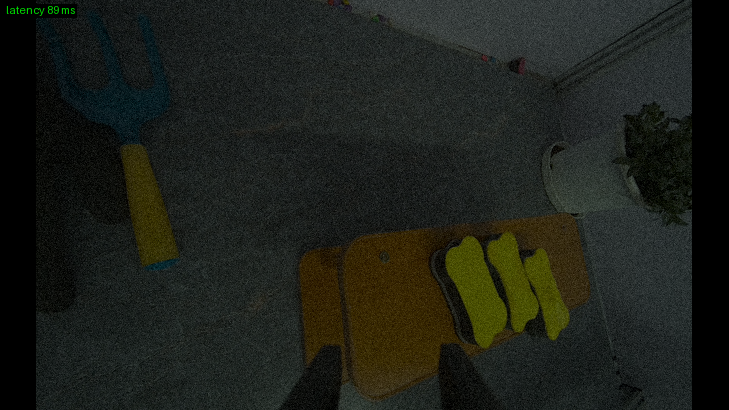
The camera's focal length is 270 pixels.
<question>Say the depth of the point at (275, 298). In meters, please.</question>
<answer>The photo places the point at (275, 298) at a depth of 0.280 m.</answer>
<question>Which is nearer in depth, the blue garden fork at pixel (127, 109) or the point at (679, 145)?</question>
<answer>When the blue garden fork at pixel (127, 109) and the point at (679, 145) are compared by distance to the camera, the closer is the blue garden fork at pixel (127, 109).</answer>
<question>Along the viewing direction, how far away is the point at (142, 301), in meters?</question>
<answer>As far as I can tell, the point at (142, 301) is 0.238 m from the camera.</answer>
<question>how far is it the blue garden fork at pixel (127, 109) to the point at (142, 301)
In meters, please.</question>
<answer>Between the blue garden fork at pixel (127, 109) and the point at (142, 301), the distance is 0.156 m.</answer>
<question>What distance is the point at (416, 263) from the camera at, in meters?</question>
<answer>The point at (416, 263) appears at a camera distance of 0.190 m.</answer>
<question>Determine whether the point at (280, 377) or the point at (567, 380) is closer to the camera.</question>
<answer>Comparing the point at (280, 377) and the point at (567, 380), the smaller distance from the camera belongs to the point at (280, 377).</answer>
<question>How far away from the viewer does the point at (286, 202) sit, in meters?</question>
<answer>The z-distance from the camera to the point at (286, 202) is 0.303 m.</answer>
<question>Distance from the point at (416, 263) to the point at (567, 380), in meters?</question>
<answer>The segment joining the point at (567, 380) and the point at (416, 263) has a length of 0.489 m.</answer>
